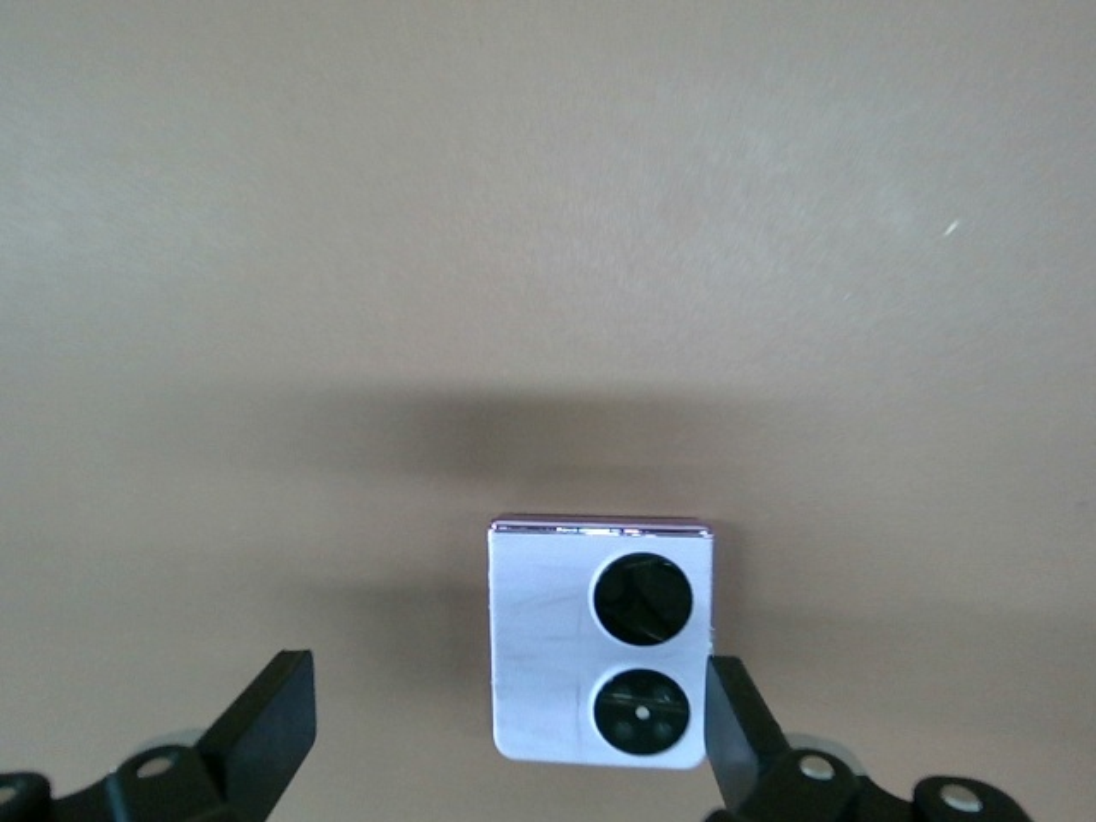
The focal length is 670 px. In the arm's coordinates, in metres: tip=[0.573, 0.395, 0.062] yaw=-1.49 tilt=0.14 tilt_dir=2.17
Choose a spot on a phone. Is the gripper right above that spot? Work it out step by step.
Phone: at (598, 643)
Going straight down, the gripper lands at: (541, 584)
Offset right in the picture ≈ 0.017 m
Offset up in the picture ≈ -0.019 m
Picture right, in the arm's axes = (cos(yaw), sin(yaw)) = (cos(-1.49), sin(-1.49)) = (0.081, -0.997)
Picture up, in the arm's axes = (-sin(yaw), cos(yaw)) = (0.997, 0.081)
Move = offset right * picture right + offset up * picture up = 0.017 * (0.081, -0.997) + (-0.019) * (0.997, 0.081) = (-0.018, -0.018) m
Target = tip + move = (0.573, 0.395) + (-0.018, -0.018) = (0.555, 0.377) m
Distance to move = sqrt((-0.018)^2 + (-0.018)^2) = 0.025 m
Lined up (within 0.02 m)? 0.025 >= 0.02, so no
